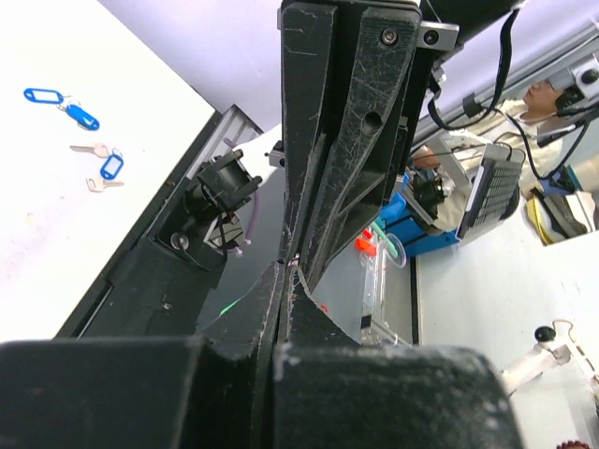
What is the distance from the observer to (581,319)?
6.259 ft

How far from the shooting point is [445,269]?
267.1 cm

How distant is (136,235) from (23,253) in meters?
0.142

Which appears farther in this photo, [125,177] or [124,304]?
[125,177]

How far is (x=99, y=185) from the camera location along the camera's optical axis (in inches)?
20.63

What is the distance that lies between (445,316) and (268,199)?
6.854 ft

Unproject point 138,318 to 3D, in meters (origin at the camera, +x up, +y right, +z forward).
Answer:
(-0.120, -0.214, 0.491)

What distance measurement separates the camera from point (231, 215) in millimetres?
688

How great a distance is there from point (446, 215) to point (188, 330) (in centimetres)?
127.5

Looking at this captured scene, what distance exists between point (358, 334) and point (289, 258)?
717 millimetres

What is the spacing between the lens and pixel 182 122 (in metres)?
0.690

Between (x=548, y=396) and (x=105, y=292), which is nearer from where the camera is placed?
(x=105, y=292)

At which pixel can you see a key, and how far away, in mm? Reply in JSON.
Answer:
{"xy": [100, 150], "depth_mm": 546}

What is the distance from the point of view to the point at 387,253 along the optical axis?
1.069 m

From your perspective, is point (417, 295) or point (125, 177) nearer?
point (125, 177)

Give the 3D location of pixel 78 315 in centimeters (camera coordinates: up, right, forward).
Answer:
(-10.6, -26.7, 44.4)

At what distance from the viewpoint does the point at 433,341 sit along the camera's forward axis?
7.976 feet

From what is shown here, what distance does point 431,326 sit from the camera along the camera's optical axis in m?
2.499
